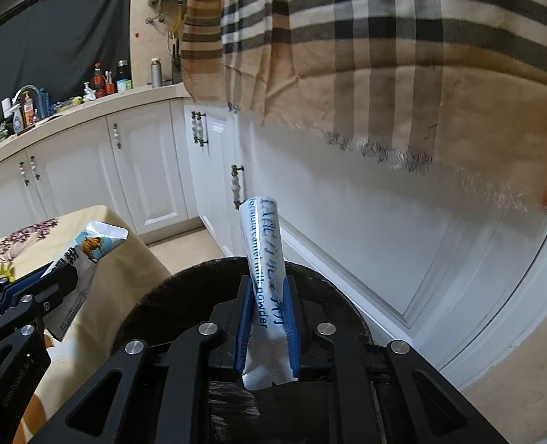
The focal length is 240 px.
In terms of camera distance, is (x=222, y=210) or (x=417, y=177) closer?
(x=417, y=177)

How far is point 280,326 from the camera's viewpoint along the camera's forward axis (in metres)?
0.103

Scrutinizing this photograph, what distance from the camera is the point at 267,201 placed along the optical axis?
5.29 inches

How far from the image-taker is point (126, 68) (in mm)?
1066

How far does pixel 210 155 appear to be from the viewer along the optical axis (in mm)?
743

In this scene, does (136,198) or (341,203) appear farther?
(136,198)

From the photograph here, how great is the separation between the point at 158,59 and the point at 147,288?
4.543ft

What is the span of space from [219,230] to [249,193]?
417mm

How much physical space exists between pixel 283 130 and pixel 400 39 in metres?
0.266

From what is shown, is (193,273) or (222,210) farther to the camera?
(222,210)

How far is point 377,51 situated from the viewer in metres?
0.141

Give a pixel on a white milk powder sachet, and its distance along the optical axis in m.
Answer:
(263, 238), 0.122 m

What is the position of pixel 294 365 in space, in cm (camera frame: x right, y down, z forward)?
(0.7, 4.8, 6.9)

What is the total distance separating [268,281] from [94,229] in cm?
13.6

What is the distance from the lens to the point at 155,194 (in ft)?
3.461

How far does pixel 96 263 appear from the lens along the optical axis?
0.429 feet

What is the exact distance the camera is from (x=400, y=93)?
147 mm

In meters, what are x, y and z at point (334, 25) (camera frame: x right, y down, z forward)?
(0.057, -0.179, 0.157)
